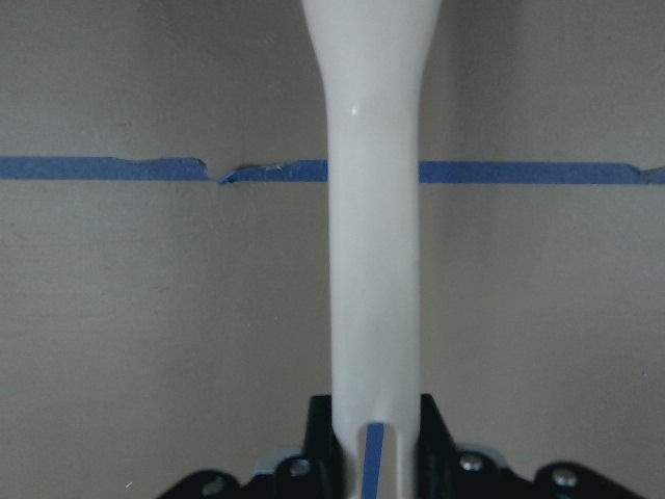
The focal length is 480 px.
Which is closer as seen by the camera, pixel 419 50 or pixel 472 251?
pixel 419 50

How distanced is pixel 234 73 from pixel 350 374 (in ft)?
0.422

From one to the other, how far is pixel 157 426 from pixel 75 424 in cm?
4.5

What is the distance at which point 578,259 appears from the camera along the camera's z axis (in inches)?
9.22

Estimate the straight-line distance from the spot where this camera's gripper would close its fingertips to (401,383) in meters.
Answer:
0.042

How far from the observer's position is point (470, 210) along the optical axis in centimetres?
22.0

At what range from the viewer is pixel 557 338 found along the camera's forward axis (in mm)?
255

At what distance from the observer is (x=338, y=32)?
0.126m

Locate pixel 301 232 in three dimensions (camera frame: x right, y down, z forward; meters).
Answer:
(-0.015, -0.009, 0.222)

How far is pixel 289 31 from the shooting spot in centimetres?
18.4

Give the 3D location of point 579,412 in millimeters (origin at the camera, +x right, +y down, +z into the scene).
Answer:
(143, 94, 280)

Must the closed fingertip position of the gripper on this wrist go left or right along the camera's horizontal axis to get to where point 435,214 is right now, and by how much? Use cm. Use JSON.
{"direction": "right", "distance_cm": 3.4}

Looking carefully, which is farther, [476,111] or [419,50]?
[476,111]

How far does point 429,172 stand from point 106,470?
253 mm

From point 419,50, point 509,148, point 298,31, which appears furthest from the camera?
point 509,148

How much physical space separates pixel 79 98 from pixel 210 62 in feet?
0.180

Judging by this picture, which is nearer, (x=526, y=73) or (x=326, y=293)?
(x=526, y=73)

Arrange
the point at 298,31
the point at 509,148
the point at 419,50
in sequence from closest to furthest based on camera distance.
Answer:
the point at 419,50 → the point at 298,31 → the point at 509,148

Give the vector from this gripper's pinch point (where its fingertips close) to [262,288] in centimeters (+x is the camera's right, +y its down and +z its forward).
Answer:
(-4.7, -4.0, 7.4)

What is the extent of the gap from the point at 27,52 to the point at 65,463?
0.744ft

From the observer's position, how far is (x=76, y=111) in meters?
0.194

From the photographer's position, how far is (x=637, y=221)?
0.227 metres

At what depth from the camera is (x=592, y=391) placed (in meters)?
0.273

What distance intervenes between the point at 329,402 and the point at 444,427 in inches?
1.47

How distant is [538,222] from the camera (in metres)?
0.224

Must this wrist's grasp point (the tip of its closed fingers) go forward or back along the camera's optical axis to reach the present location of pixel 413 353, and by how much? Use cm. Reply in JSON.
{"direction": "back", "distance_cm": 3.3}

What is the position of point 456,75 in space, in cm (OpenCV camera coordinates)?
(4.9, -7.0, 19.2)
